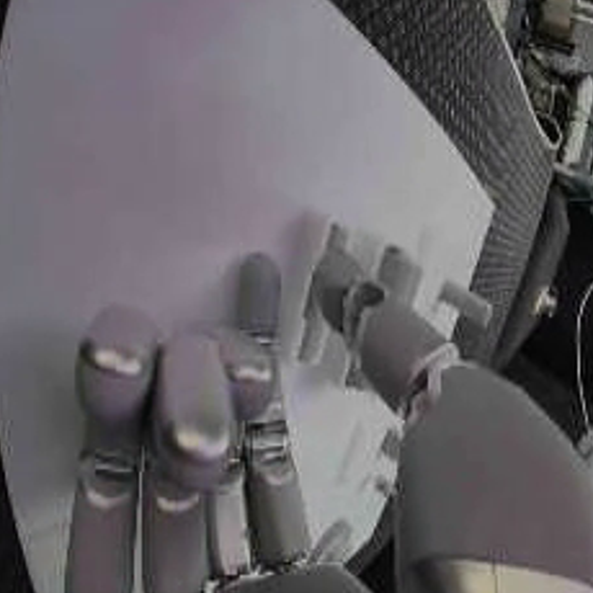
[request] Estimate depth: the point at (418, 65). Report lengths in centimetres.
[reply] 17.0 centimeters.
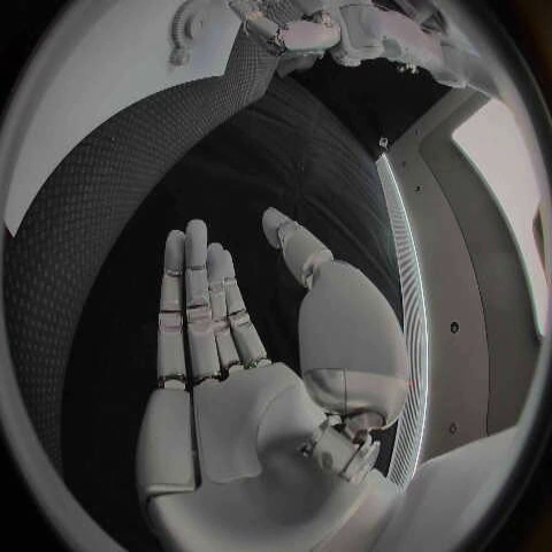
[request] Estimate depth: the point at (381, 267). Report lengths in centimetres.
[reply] 124.5 centimeters.
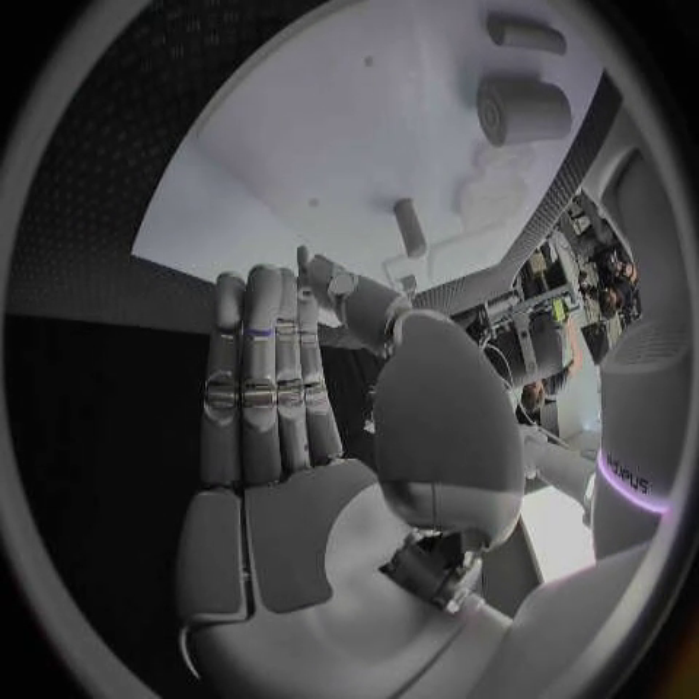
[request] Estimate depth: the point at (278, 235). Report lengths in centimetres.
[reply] 15.0 centimeters.
